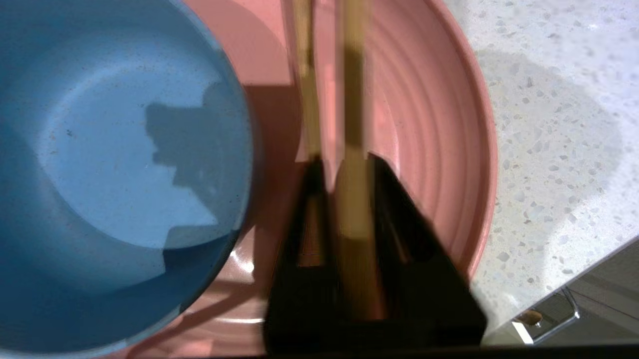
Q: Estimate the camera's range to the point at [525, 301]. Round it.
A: The point at [525, 301] sits about 14 cm away.
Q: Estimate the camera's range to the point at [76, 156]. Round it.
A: The point at [76, 156] sits about 15 cm away.
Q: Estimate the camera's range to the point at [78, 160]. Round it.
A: The point at [78, 160] sits about 15 cm away.
